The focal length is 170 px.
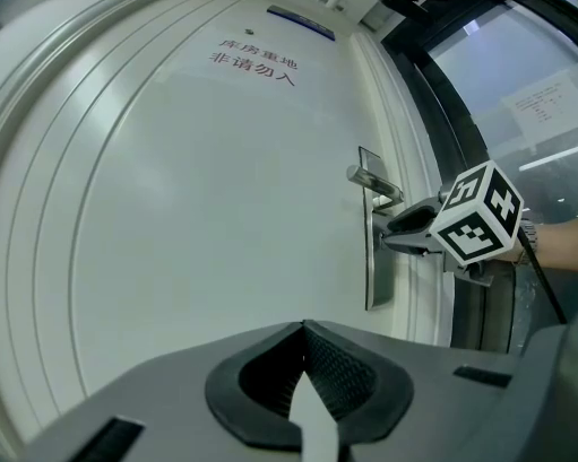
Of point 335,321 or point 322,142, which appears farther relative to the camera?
point 322,142

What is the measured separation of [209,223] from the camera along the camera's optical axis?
0.663ft

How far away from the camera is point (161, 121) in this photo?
19.6 centimetres

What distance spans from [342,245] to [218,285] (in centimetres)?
19.1

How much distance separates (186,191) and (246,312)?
0.169m

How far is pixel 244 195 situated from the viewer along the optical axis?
225 mm

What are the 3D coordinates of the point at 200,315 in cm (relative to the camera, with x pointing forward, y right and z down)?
(17.7, -10.5, 9.8)

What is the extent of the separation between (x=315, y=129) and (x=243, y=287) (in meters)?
0.299

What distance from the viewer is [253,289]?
20.6 cm

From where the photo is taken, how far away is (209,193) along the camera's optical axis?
208 millimetres

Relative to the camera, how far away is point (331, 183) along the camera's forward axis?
285 mm

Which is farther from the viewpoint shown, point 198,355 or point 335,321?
point 335,321

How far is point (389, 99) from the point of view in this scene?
39.7 centimetres

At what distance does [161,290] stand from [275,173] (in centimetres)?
21.5

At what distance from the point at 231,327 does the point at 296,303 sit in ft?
0.298

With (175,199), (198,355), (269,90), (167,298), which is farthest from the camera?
(269,90)

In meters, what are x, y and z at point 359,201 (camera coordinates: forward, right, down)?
(0.301, 0.130, -0.056)

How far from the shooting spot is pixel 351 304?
0.253 meters

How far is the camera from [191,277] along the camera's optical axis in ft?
0.598

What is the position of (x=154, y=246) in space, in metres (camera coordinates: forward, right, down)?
(0.173, -0.158, 0.017)

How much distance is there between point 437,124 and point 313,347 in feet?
2.860

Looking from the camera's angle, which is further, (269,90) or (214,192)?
(269,90)

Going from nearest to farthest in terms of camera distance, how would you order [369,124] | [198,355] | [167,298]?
[198,355]
[167,298]
[369,124]
